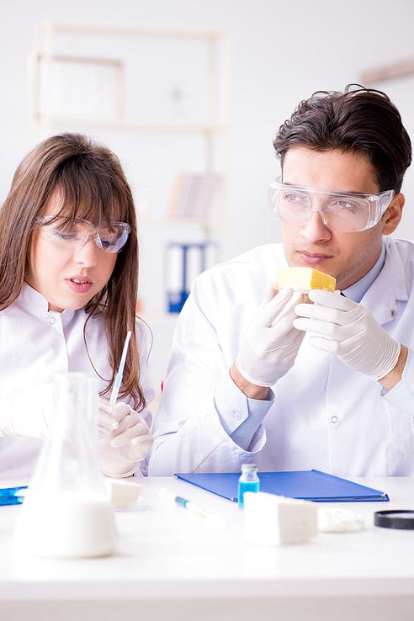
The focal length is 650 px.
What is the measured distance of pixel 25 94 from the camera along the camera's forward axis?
4.22 metres

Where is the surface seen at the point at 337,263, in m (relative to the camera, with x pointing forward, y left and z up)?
(1.74, -0.35, 0.12)

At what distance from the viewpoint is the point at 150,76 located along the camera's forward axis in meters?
4.36

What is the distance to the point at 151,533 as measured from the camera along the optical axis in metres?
0.95

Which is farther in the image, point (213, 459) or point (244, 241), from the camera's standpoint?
point (244, 241)

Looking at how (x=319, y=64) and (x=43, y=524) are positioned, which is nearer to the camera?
(x=43, y=524)

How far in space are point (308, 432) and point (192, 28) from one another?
2809 mm

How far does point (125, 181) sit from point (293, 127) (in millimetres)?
496

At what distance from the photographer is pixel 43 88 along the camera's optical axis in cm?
379

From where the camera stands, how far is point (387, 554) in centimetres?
87

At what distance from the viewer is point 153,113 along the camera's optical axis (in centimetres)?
438

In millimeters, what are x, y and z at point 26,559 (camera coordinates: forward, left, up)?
(809, 223, -308)

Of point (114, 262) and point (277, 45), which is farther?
point (277, 45)

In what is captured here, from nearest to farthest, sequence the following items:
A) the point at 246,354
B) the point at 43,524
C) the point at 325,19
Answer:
the point at 43,524 → the point at 246,354 → the point at 325,19

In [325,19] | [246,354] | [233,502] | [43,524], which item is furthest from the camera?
[325,19]

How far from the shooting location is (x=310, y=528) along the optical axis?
0.92m

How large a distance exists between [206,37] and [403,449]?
117 inches

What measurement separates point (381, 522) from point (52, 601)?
50cm

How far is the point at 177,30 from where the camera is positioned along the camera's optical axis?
373 centimetres

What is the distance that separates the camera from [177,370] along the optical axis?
1.83m

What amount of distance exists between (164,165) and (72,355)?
9.30 ft

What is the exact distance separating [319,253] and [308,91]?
10.5ft

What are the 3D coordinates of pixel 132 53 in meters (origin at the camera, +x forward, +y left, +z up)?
(4.33, 0.49, 1.70)
